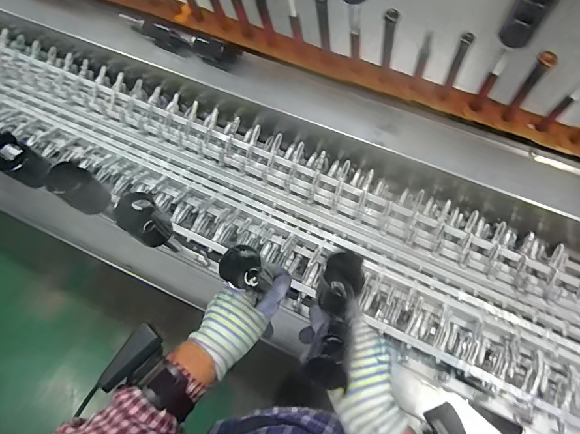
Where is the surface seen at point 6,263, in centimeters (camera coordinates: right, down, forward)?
(-104.0, 15.9, 153.1)

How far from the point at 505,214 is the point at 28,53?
1.071m

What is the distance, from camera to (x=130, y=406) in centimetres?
39.7

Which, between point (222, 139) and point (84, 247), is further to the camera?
point (84, 247)

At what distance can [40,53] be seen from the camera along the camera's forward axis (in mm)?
874

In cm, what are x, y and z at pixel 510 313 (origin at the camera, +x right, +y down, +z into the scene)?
(35.4, 15.1, 58.4)

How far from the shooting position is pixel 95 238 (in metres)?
0.962

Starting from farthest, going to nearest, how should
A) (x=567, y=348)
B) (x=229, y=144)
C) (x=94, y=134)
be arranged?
(x=94, y=134)
(x=229, y=144)
(x=567, y=348)

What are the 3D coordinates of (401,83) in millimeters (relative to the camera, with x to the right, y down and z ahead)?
(182, -218, 575)

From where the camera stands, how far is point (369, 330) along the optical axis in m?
0.386

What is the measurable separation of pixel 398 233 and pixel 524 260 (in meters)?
0.200

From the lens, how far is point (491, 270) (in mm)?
587

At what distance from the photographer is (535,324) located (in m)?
0.577

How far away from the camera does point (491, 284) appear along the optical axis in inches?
23.00

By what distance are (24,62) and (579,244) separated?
1.185 metres

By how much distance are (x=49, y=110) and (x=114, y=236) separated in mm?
318

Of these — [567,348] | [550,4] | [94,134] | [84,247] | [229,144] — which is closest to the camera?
[550,4]

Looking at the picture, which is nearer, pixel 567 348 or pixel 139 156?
pixel 567 348

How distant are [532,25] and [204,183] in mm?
584

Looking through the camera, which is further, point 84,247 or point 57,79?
point 84,247

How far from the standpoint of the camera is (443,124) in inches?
23.61

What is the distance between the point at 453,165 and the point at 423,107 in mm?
112

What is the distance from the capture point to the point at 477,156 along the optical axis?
596 mm
